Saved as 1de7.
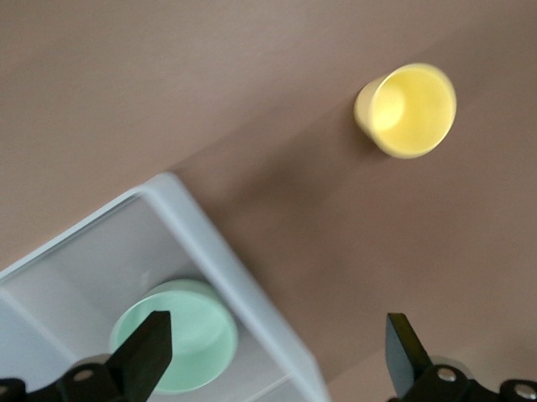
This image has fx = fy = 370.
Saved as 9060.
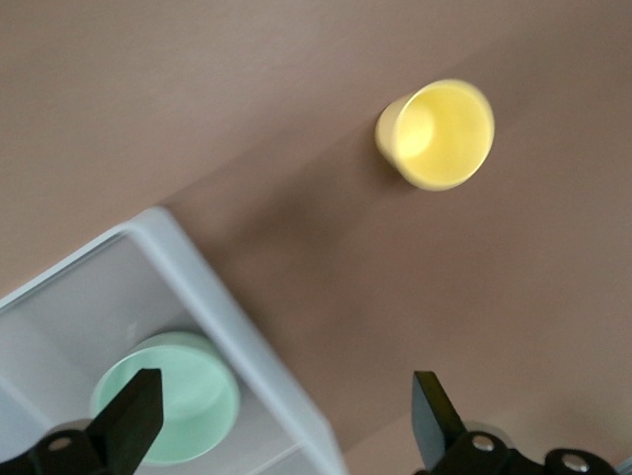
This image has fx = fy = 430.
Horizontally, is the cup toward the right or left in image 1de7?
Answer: right
